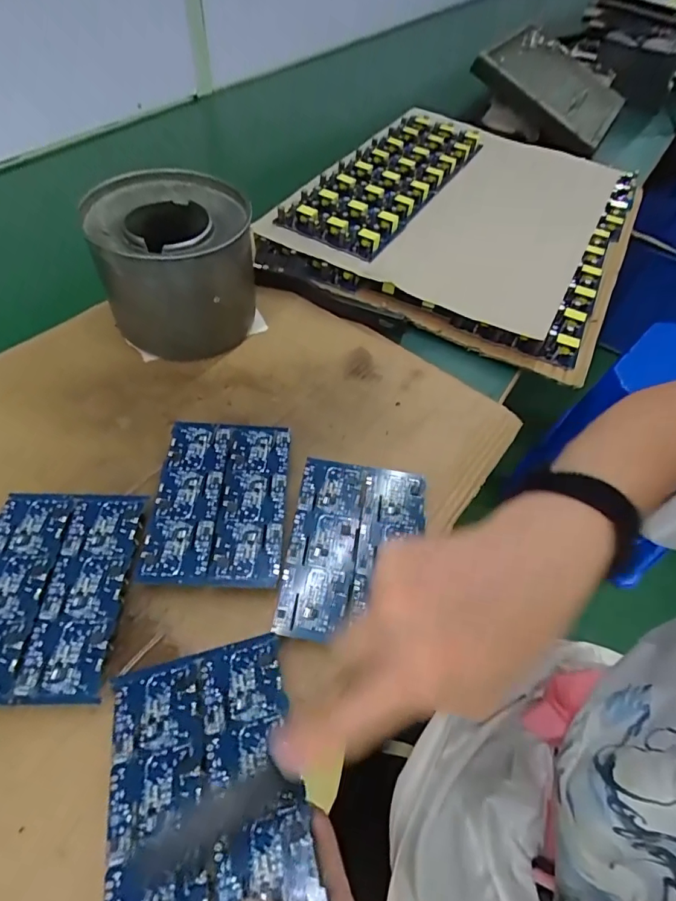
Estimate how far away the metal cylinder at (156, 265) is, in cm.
43.7
